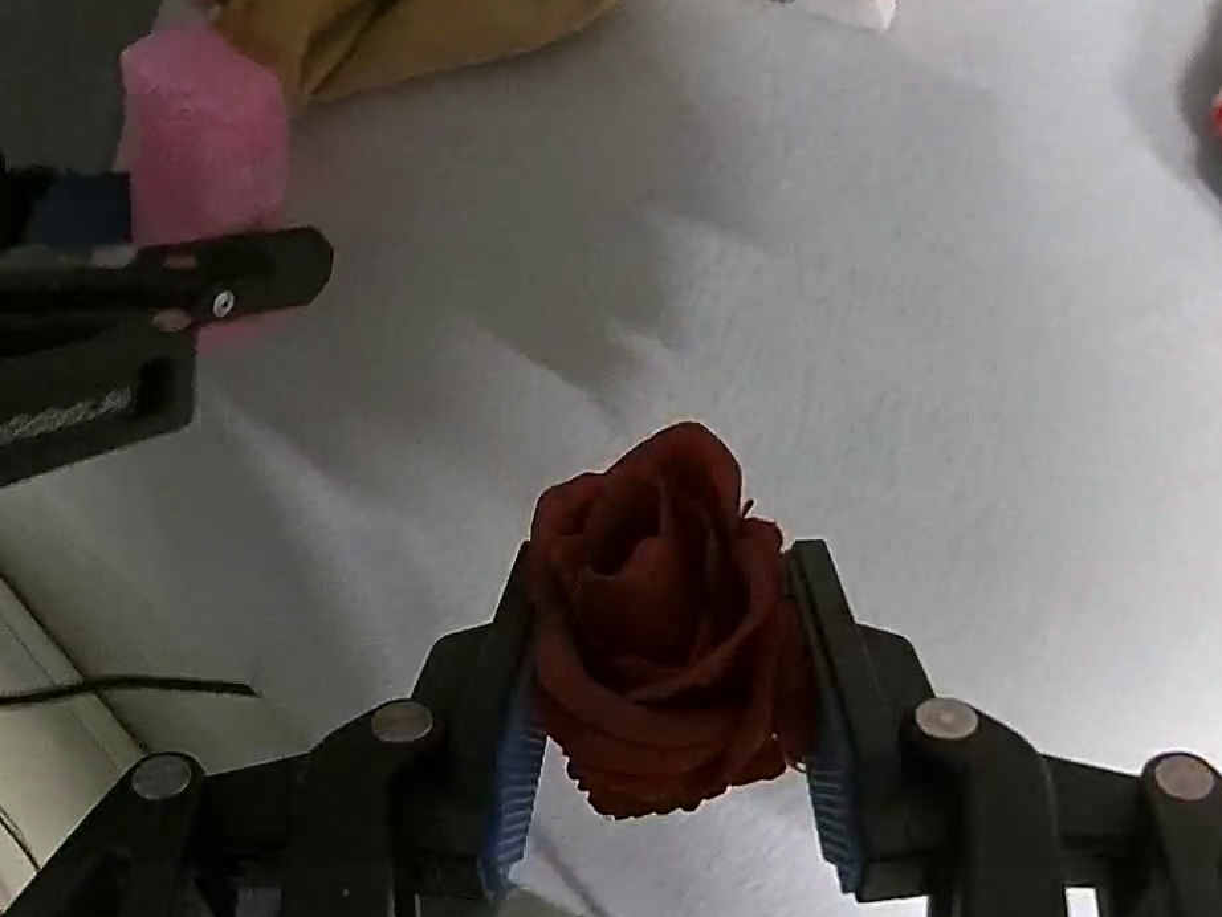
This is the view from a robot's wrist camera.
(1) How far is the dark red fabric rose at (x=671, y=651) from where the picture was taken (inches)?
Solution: 4in
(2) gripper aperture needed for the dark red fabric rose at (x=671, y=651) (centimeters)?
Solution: 3cm
